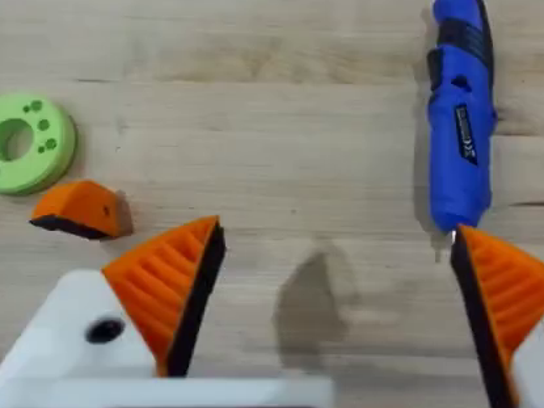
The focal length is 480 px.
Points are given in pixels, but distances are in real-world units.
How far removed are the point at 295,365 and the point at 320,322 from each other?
3.8cm

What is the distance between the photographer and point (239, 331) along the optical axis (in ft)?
1.268

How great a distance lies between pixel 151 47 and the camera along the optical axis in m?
0.450

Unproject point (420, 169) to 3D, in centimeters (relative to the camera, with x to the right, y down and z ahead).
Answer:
(12.5, -2.9, 39.4)

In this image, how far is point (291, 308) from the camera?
1.262ft

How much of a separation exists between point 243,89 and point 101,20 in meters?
0.153

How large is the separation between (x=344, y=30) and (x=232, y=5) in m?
0.107

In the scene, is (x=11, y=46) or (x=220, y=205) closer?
(x=220, y=205)

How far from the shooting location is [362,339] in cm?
37.2

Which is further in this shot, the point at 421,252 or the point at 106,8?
the point at 106,8

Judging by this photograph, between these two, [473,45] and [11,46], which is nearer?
[473,45]

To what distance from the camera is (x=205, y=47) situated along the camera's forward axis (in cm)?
44.3

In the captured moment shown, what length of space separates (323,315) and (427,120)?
0.180 metres

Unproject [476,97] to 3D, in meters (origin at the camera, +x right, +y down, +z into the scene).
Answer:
(0.160, -0.084, 0.360)

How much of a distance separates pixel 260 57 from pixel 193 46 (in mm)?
62

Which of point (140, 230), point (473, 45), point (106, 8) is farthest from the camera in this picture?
point (106, 8)

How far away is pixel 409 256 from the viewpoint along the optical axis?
38.0 cm

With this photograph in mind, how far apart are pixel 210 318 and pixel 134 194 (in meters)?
0.123

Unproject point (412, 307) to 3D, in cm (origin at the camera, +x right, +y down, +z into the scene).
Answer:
(11.1, 8.2, 37.2)

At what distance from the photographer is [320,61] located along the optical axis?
1.398 ft

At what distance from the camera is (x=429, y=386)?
0.359m

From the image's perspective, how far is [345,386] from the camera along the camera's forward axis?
0.367 meters

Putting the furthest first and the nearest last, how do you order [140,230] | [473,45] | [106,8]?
1. [106,8]
2. [140,230]
3. [473,45]
